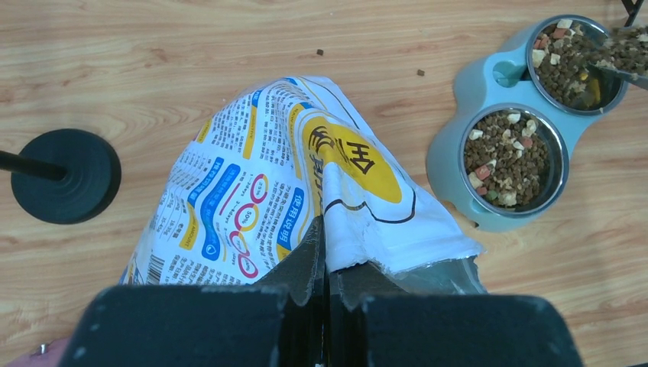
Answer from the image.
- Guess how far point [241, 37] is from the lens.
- 42.0 cm
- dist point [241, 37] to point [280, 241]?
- 34.3 cm
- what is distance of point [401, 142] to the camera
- 42.1 cm
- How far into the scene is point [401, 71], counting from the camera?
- 43.4 cm
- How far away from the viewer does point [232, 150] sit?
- 20.5 cm
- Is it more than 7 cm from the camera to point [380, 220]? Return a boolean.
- true
